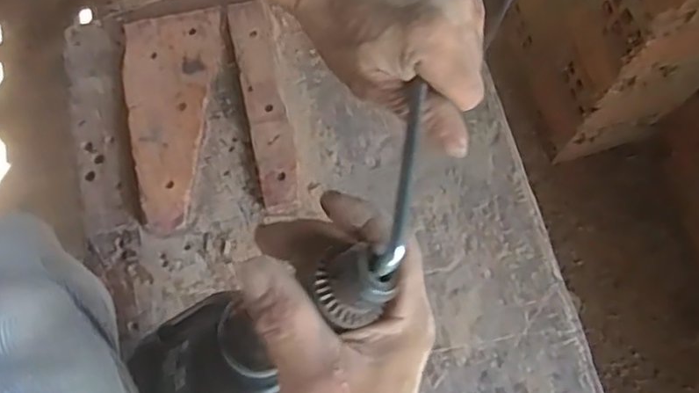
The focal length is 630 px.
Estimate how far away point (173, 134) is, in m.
0.683
